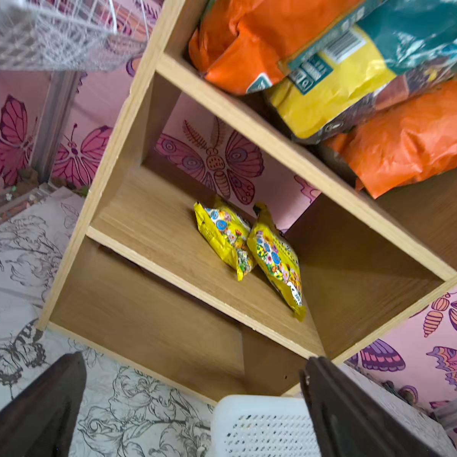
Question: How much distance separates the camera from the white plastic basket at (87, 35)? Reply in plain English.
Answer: Measured from the camera, the white plastic basket at (87, 35) is 7.9 inches away.

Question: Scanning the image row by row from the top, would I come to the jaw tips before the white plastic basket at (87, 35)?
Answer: No.

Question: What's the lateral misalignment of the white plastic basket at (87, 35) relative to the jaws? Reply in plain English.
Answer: Taken left-right from the claw, the white plastic basket at (87, 35) is located 3.4 inches left.

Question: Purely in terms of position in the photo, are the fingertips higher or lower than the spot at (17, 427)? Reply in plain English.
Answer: In the photo, the fingertips appear higher than the spot at (17, 427).

